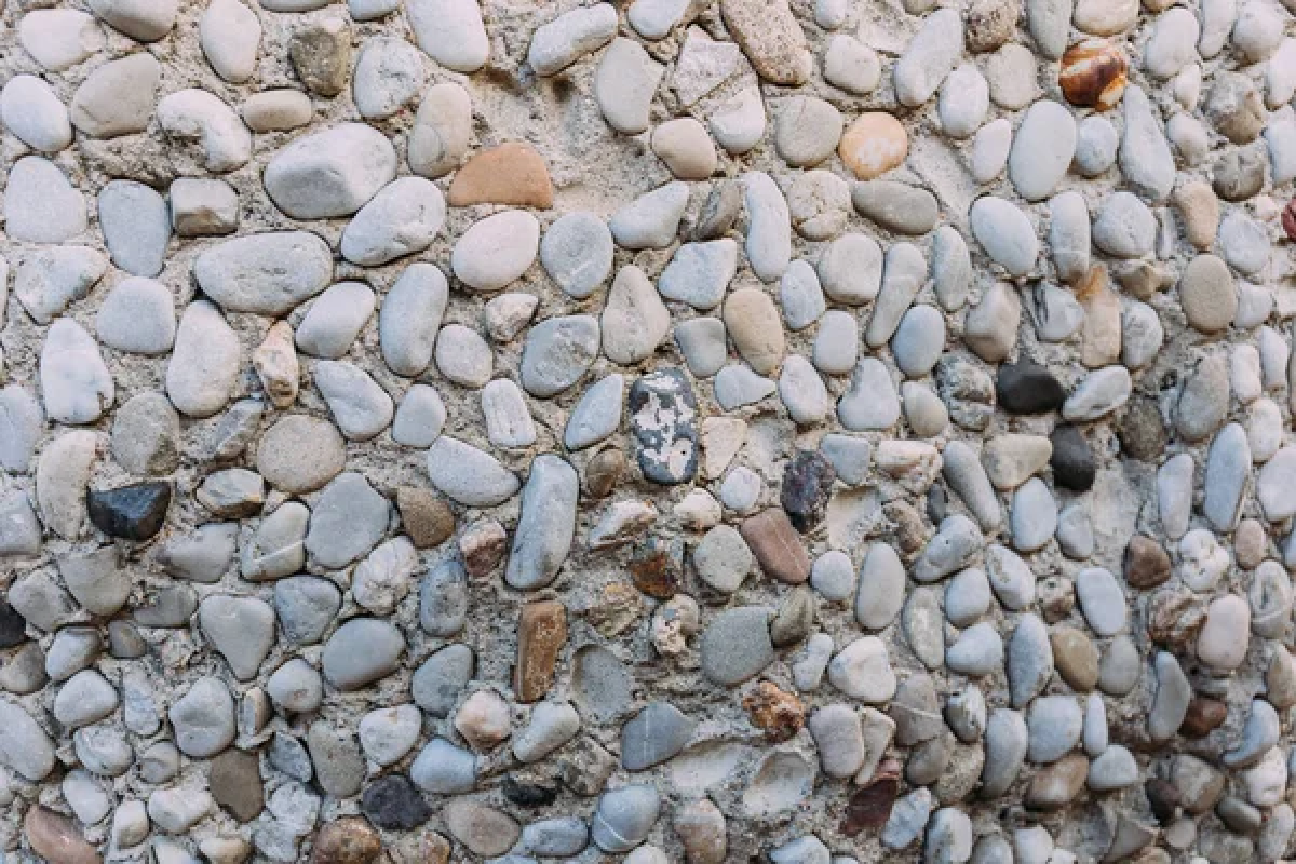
Prompt: Compute the depth of the pebble near [264, 271] in camera coordinates.
[a] 3.87 metres
[b] 0.58 metres
[c] 1.10 metres
[d] 2.06 metres
Response: c

Prompt: What's the distance between the beige pebble near [754, 329] and the pebble near [264, 271]?
[a] 0.35 metres
[b] 0.51 metres
[c] 0.24 metres
Response: c

Prompt: Depth reading at the black stone near [666, 426]?
[a] 0.51 metres
[b] 0.34 metres
[c] 0.77 metres
[d] 1.15 metres
Response: d

